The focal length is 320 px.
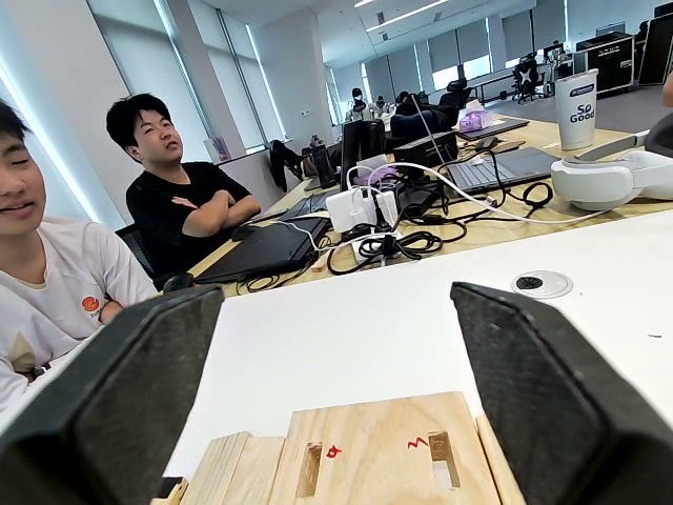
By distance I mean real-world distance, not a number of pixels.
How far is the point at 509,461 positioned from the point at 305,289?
46.3 centimetres

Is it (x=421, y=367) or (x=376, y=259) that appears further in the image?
(x=376, y=259)

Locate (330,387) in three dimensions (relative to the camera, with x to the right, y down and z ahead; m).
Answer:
(-0.005, 0.114, 0.314)

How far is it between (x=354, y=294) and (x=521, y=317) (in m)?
0.397

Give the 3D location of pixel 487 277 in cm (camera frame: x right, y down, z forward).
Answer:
(18.9, 0.7, 40.0)

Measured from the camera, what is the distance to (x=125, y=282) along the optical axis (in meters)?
0.807

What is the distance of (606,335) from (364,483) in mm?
239

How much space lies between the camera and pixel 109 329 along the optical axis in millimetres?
64

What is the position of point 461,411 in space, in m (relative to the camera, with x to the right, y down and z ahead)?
(0.086, 0.096, 0.219)

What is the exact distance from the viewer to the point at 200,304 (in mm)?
83

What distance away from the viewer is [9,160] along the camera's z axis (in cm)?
59.1

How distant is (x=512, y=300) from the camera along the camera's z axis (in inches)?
2.82

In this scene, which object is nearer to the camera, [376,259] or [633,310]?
[633,310]

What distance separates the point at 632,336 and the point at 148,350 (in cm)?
34.7

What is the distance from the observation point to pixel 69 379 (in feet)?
0.178

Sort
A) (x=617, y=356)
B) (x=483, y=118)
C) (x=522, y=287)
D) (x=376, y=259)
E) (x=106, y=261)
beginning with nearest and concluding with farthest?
(x=617, y=356) < (x=522, y=287) < (x=376, y=259) < (x=106, y=261) < (x=483, y=118)

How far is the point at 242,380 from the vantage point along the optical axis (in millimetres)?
365

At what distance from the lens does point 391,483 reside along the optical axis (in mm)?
188

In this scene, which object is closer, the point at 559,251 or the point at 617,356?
the point at 617,356

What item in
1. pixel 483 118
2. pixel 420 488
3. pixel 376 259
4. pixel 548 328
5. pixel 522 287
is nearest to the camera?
pixel 548 328

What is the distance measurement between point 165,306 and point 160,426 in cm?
2.5

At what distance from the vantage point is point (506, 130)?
1.318 meters

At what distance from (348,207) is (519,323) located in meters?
0.578
